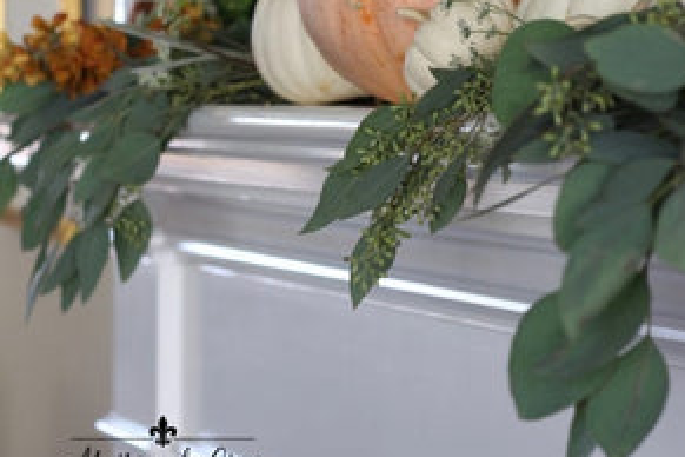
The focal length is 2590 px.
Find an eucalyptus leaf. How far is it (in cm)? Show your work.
Position in the image: (629, 401)
Edge pixels: (606, 455), (655, 345)
Span in the image = √((655 − 606)² + (455 − 345)²) = 120 px
Actual span ≈ 6.6 cm
Depth = focal length × actual span ÷ span in the image = 2590 × 6.6 ÷ 120 = 142.4 cm
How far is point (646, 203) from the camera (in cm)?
139.3
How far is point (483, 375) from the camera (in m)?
1.878
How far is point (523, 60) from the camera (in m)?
1.505
